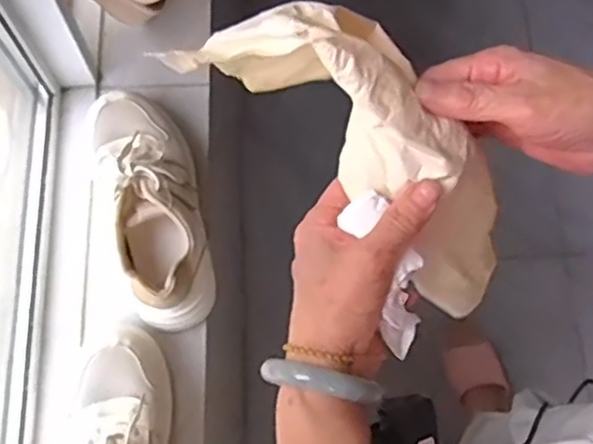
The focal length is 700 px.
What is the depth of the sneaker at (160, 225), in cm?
70.2
